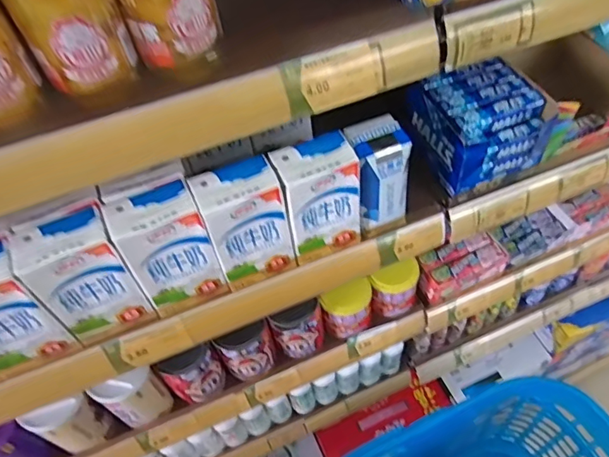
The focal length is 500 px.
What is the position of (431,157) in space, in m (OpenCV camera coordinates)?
(0.134, -0.072, 0.522)

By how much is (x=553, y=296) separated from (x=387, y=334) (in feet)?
1.279

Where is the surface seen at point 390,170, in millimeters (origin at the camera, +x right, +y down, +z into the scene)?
(76, -48, 431)

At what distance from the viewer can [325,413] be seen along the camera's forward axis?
784 millimetres

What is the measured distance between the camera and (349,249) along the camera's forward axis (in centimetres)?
49.1

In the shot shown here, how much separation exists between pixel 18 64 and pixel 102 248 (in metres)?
0.127

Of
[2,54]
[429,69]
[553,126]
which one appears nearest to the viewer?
[2,54]

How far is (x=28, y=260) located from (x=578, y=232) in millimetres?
652

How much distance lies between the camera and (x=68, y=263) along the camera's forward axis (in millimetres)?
383

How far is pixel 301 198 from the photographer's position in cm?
41.8

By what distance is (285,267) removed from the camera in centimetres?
46.7

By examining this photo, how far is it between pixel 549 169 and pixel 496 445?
0.510m

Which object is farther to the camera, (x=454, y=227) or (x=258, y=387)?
(x=258, y=387)

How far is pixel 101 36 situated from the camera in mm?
330

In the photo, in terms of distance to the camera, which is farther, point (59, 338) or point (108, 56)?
point (59, 338)

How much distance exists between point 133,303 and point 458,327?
546mm

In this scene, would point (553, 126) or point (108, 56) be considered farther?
point (553, 126)

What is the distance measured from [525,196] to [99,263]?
0.411 meters

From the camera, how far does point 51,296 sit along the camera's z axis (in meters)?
0.398

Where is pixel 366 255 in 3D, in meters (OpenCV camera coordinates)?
(0.064, 0.029, 0.499)

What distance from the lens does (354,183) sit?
1.397 feet

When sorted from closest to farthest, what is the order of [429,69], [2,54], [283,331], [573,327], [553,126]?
[2,54] < [429,69] < [553,126] < [283,331] < [573,327]

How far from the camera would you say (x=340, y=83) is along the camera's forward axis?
0.390 metres
